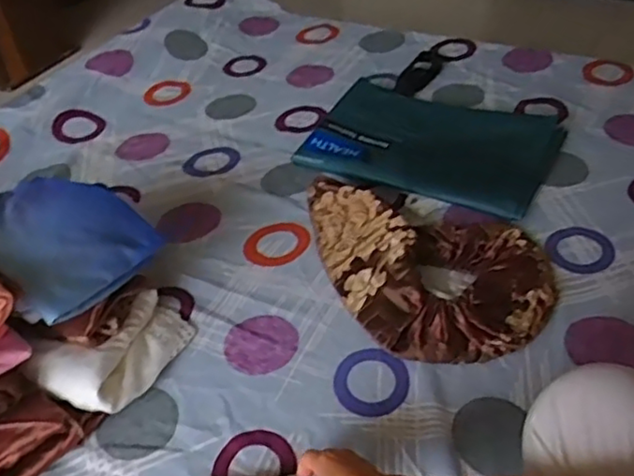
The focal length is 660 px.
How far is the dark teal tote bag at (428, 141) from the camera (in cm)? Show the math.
Edge pixels: (322, 118), (548, 175)
Physical span ≈ 38.0 cm
Apparent span = √((548 - 322)² + (175 - 118)²) = 233 px
Distance = focal length × physical span / apparent span = 660 × 38.0 / 233 = 107.6 cm
